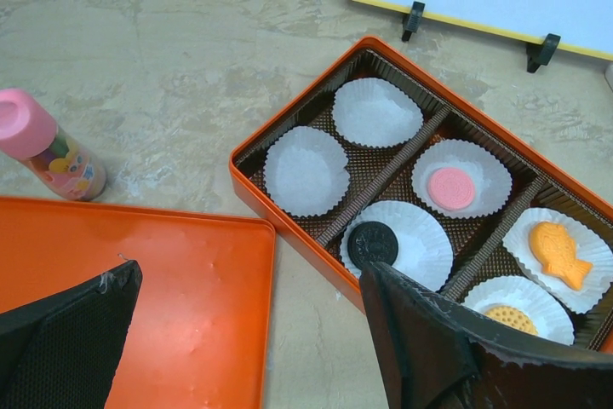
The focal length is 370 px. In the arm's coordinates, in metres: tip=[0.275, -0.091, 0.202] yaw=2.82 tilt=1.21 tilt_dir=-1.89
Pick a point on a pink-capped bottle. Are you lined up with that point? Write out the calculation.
Pink-capped bottle: pixel (10, 119)
Going straight down, the gripper lands at: (267, 316)
Error right in the image ≈ -0.174 m
Error up in the image ≈ 0.114 m
Image right, in the arm's axes = (cos(yaw), sin(yaw)) = (cos(2.82), sin(2.82)) = (-0.949, 0.316)
Image up, in the arm's axes = (-sin(yaw), cos(yaw)) = (-0.316, -0.949)
Move = error right × image right + error up × image up = -0.174 × (-0.949, 0.316) + 0.114 × (-0.316, -0.949) = (0.129, -0.163) m
Target = tip + move = (0.275, -0.091) + (0.129, -0.163) = (0.404, -0.254) m
Distance to move = √(0.129² + (-0.163)²) = 0.208 m
Lined up (within 0.02 m)? 0.208 ≥ 0.02, so no
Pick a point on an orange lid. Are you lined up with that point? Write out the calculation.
Orange lid: pixel (193, 355)
Going straight down, the gripper lands at: (267, 316)
Error right in the image ≈ -0.063 m
Error up in the image ≈ -0.033 m
Image right, in the arm's axes = (cos(yaw), sin(yaw)) = (cos(2.82), sin(2.82)) = (-0.949, 0.316)
Image up, in the arm's axes = (-sin(yaw), cos(yaw)) = (-0.316, -0.949)
Move = error right × image right + error up × image up = -0.063 × (-0.949, 0.316) + (-0.033) × (-0.316, -0.949) = (0.070, 0.011) m
Target = tip + move = (0.275, -0.091) + (0.070, 0.011) = (0.345, -0.080) m
Distance to move = √(0.070² + 0.011²) = 0.071 m
Lined up (within 0.02 m)? 0.071 ≥ 0.02, so no
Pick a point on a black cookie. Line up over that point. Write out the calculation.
Black cookie: pixel (371, 240)
Going straight down, the gripper lands at: (267, 316)
Error right in the image ≈ 0.091 m
Error up in the image ≈ 0.062 m
Image right, in the arm's axes = (cos(yaw), sin(yaw)) = (cos(2.82), sin(2.82)) = (-0.949, 0.316)
Image up, in the arm's axes = (-sin(yaw), cos(yaw)) = (-0.316, -0.949)
Move = error right × image right + error up × image up = 0.091 × (-0.949, 0.316) + 0.062 × (-0.316, -0.949) = (-0.106, -0.030) m
Target = tip + move = (0.275, -0.091) + (-0.106, -0.030) = (0.169, -0.121) m
Distance to move = √((-0.106)² + (-0.030)²) = 0.110 m
Lined up before moving (within 0.02 m)? 0.110 ≥ 0.02, so no
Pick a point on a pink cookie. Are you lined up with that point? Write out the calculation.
Pink cookie: pixel (451, 187)
Going straight down, the gripper lands at: (267, 316)
Error right in the image ≈ 0.176 m
Error up in the image ≈ 0.120 m
Image right, in the arm's axes = (cos(yaw), sin(yaw)) = (cos(2.82), sin(2.82)) = (-0.949, 0.316)
Image up, in the arm's axes = (-sin(yaw), cos(yaw)) = (-0.316, -0.949)
Move = error right × image right + error up × image up = 0.176 × (-0.949, 0.316) + 0.120 × (-0.316, -0.949) = (-0.205, -0.058) m
Target = tip + move = (0.275, -0.091) + (-0.205, -0.058) = (0.070, -0.149) m
Distance to move = √((-0.205)² + (-0.058)²) = 0.213 m
Lined up (within 0.02 m)? 0.213 ≥ 0.02, so no
